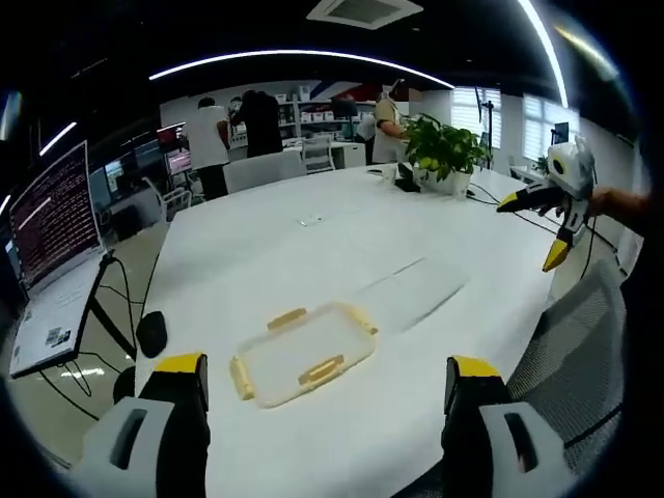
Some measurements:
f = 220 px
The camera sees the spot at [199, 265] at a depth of 47.3 centimeters.
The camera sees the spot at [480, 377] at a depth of 7.3 centimeters.
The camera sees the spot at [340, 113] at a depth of 403.6 centimeters.
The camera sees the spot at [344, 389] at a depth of 22.7 centimeters.
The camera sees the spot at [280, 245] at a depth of 51.9 centimeters.
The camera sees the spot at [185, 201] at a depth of 227.8 centimeters.
